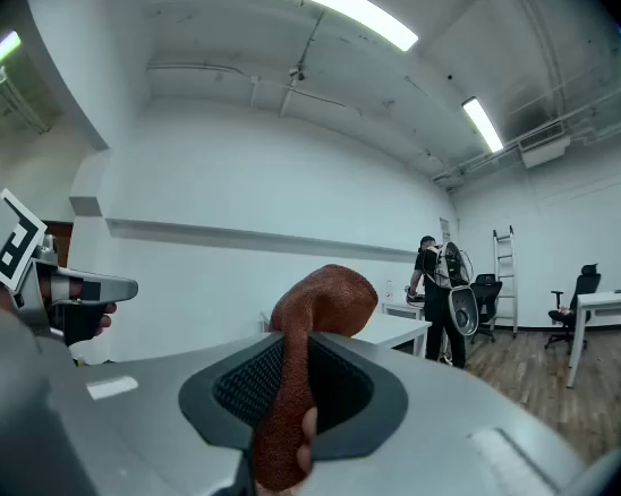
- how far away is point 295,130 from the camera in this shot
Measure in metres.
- 1.843 m
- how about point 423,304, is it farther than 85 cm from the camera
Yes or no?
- Yes
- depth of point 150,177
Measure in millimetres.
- 1170 mm
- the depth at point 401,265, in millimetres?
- 2275 mm
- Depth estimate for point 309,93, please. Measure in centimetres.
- 154.3 cm
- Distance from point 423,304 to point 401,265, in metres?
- 0.689 m
